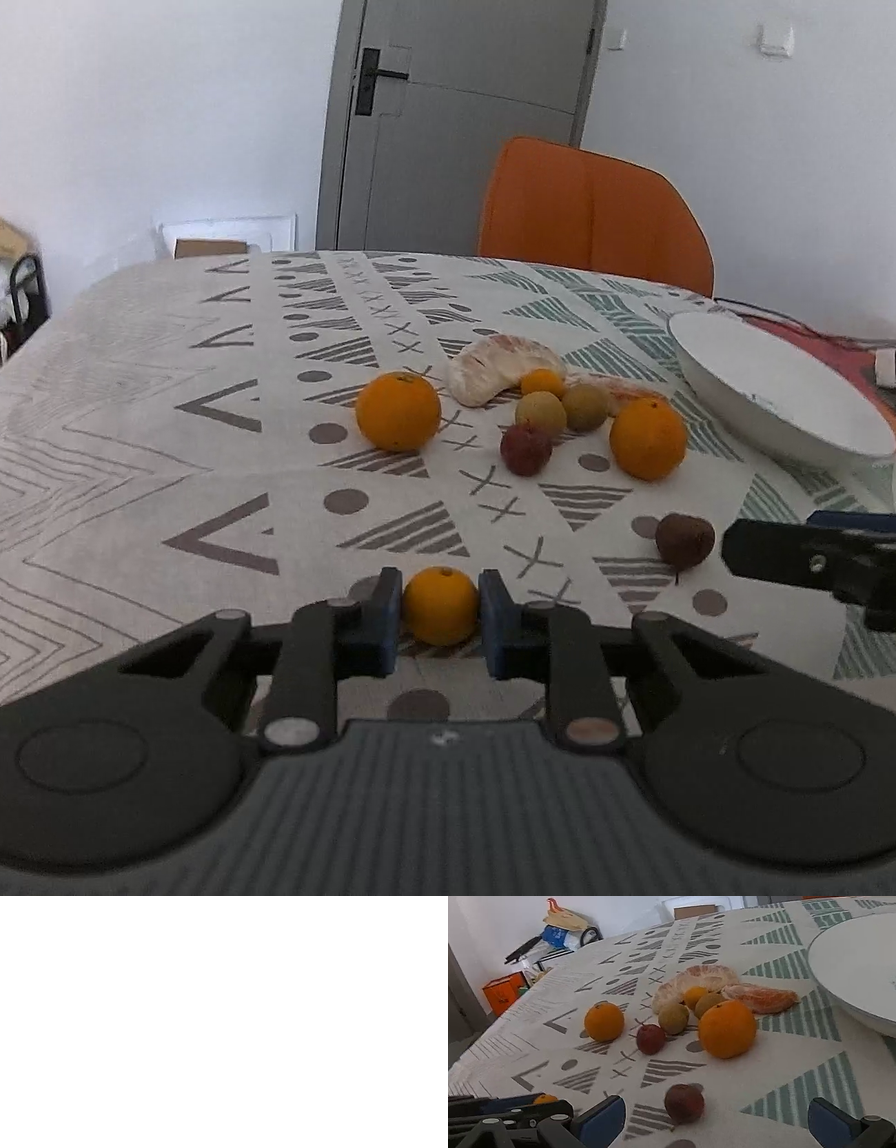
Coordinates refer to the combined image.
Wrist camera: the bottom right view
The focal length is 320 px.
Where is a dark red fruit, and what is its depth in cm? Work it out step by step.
Pixel: (684, 1103)
Edge pixels: (681, 1083), (688, 1124)
Apparent size = sqrt((688 - 681)^2 + (1124 - 1083)^2) = 42 px
Actual size: about 2.5 cm
Depth = focal length * actual size / apparent size = 320 * 2.5 / 42 = 19.0 cm
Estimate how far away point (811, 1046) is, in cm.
21.9
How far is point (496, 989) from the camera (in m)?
2.071
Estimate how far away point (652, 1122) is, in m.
0.197
